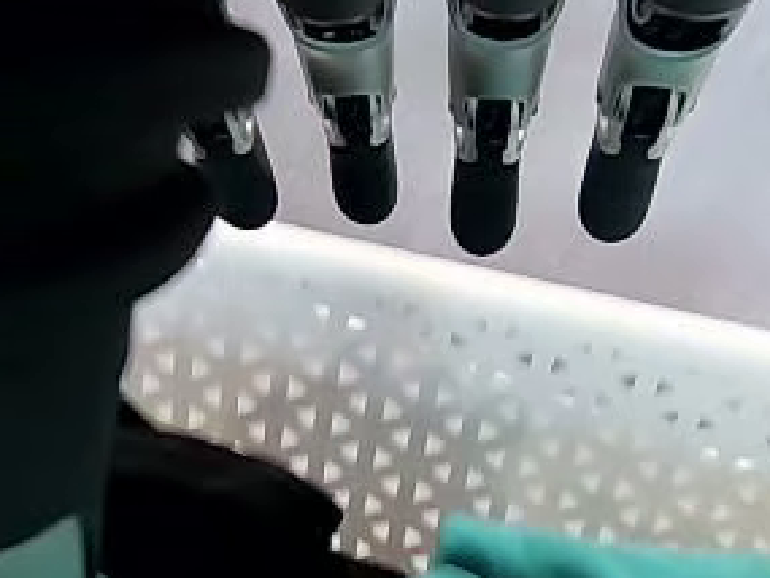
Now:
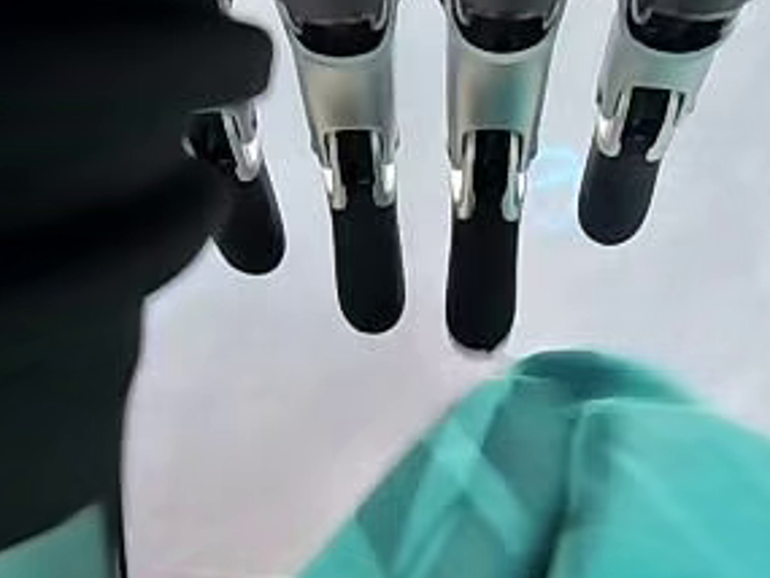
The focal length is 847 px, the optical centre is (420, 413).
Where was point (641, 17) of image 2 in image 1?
on the gripper
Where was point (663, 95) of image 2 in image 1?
on the gripper
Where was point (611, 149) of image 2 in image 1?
on the gripper
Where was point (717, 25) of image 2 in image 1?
on the gripper
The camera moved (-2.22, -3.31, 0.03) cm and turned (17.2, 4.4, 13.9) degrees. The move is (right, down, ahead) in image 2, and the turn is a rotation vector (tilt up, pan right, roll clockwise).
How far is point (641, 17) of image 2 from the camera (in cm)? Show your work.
Same point in image 1: it moves with the camera, so can't triangulate
Estimated depth ≈ 10.8 cm
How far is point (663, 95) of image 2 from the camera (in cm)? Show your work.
Same point in image 1: it moves with the camera, so can't triangulate
Estimated depth ≈ 12.4 cm
